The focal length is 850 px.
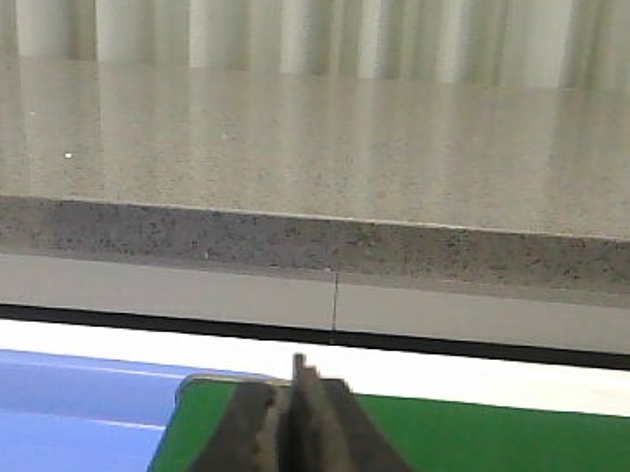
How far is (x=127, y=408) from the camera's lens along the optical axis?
491 mm

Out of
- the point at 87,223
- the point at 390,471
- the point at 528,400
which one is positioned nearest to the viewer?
the point at 390,471

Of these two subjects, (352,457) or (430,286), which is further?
(430,286)

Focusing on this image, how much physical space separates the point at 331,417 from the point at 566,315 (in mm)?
528

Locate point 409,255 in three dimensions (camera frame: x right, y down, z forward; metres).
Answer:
(0.064, 0.013, 0.580)

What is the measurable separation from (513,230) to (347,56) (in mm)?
591

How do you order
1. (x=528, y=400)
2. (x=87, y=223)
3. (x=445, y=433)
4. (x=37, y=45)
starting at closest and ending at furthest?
1. (x=445, y=433)
2. (x=528, y=400)
3. (x=87, y=223)
4. (x=37, y=45)

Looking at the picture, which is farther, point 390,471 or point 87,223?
point 87,223

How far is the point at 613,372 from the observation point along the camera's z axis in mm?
582

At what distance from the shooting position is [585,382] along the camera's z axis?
0.569m

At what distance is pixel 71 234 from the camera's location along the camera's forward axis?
0.592 meters

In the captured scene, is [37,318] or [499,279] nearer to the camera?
[499,279]

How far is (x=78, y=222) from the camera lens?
1.926ft

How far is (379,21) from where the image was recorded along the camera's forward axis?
1059mm

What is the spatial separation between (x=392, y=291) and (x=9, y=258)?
0.274 m

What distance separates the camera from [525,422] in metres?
0.397

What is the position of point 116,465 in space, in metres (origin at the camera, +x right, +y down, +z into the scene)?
(-0.107, 0.124, 0.456)

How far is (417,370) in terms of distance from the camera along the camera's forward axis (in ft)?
1.888

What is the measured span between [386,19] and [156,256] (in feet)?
1.919

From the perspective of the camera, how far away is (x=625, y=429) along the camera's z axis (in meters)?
0.395

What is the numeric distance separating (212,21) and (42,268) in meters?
0.573

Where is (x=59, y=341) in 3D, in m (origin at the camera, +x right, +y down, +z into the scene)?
(-0.179, 0.074, 0.588)

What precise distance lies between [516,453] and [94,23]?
92.4 cm
